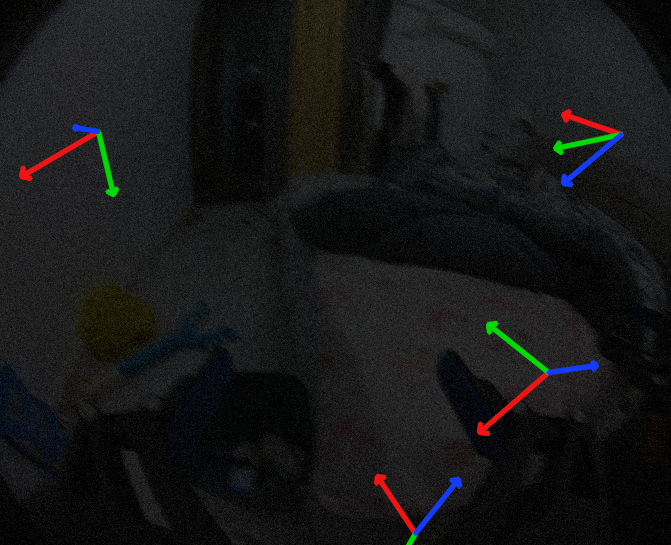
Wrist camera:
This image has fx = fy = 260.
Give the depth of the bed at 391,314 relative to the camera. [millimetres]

316 millimetres

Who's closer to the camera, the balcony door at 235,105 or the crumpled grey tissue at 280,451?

the crumpled grey tissue

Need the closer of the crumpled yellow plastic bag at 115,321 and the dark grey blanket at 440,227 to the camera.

the dark grey blanket

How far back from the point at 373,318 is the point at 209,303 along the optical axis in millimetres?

720 millimetres

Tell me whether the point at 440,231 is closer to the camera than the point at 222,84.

yes

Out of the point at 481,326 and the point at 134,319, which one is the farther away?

the point at 134,319

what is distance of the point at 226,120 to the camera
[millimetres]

1903 millimetres

